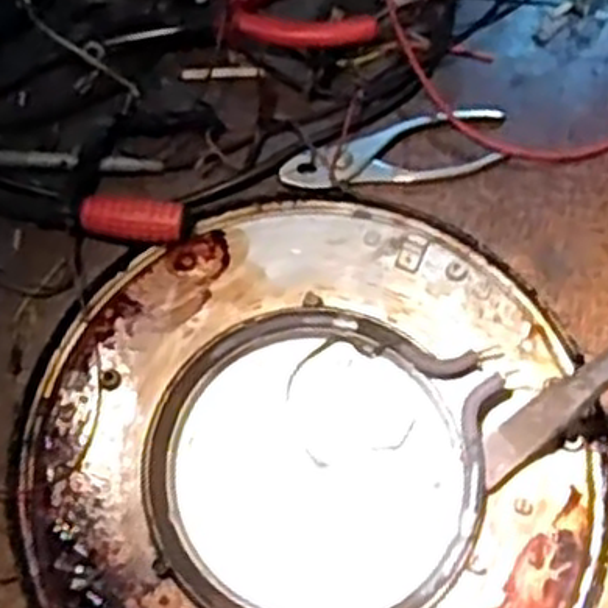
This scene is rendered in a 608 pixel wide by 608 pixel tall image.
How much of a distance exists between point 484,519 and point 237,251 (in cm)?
18.7

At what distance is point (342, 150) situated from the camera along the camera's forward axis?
583 mm

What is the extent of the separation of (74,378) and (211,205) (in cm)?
12.3

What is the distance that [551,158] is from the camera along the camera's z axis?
59.4 centimetres

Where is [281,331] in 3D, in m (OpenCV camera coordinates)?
(-0.012, 0.014, 0.538)

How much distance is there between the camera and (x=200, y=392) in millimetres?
529

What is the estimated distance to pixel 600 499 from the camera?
0.539 m

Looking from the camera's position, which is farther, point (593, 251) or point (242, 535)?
point (593, 251)

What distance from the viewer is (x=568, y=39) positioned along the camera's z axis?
61.8 cm

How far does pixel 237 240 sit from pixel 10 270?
126 mm

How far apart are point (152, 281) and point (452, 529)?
201 mm

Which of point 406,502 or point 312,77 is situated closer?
point 406,502

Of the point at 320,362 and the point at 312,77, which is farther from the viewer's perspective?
the point at 312,77

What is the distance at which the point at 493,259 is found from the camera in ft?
1.904

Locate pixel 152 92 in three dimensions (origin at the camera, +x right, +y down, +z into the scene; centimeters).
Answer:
(-8.4, -11.7, 58.8)

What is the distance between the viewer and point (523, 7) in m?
0.620

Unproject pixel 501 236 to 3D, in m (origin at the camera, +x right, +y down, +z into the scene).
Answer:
(0.109, -0.037, 0.587)

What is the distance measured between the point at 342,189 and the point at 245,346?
109 millimetres

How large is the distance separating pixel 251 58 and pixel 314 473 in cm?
23.8

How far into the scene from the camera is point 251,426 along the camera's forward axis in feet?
1.740

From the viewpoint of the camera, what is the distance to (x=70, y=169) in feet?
1.869
